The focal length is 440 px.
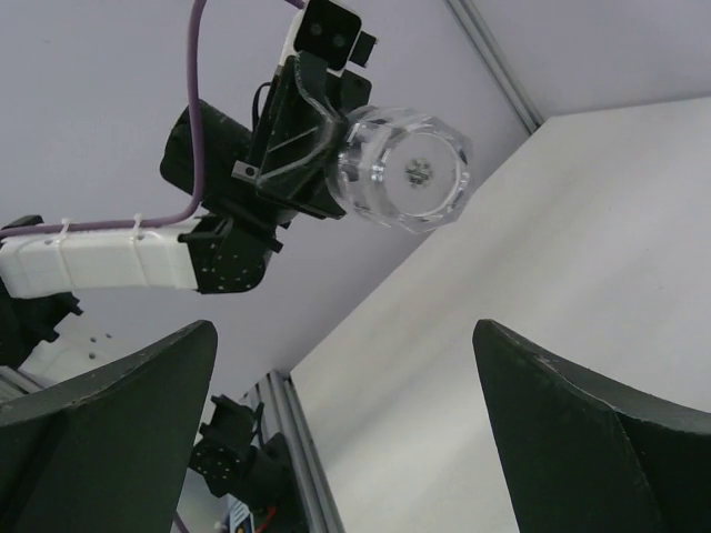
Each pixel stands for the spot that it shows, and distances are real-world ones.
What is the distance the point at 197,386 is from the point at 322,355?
0.653 meters

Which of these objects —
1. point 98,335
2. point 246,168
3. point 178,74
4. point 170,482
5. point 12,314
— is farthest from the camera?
point 178,74

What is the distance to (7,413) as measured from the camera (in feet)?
0.237

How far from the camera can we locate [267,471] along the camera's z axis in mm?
542

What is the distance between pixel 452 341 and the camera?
1.846 ft

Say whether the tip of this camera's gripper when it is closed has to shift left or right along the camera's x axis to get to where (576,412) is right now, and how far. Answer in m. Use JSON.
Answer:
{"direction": "right", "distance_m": 0.047}

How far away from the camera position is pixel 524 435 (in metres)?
0.109

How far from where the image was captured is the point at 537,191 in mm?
685

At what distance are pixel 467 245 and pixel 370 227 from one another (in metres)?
0.214

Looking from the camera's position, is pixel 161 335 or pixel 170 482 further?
pixel 161 335

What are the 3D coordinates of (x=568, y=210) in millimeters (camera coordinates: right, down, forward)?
(293, -83, 597)

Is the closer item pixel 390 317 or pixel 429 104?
pixel 390 317

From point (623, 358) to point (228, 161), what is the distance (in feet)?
1.244

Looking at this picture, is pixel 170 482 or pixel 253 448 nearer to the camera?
pixel 170 482

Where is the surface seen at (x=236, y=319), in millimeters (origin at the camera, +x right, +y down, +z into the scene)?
(-226, 93, 823)

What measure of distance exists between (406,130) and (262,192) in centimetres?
12.8

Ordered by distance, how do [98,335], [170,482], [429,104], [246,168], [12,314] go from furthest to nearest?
[429,104] → [98,335] → [12,314] → [246,168] → [170,482]

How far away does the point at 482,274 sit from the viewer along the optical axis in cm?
62.3

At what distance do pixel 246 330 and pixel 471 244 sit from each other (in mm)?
446

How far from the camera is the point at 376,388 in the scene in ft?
1.975

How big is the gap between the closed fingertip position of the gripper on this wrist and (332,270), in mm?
706

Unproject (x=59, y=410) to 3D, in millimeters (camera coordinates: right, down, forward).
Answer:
(-50, 24, 73)

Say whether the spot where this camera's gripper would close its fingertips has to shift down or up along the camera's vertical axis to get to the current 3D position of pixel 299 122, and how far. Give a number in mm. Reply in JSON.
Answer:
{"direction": "up", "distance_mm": 113}

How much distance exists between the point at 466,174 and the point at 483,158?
2.522 feet

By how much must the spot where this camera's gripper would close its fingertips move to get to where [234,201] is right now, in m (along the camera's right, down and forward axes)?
(-0.094, -0.076, 0.205)

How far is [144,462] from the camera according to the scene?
0.098 m

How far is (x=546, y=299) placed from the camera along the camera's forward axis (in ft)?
1.653
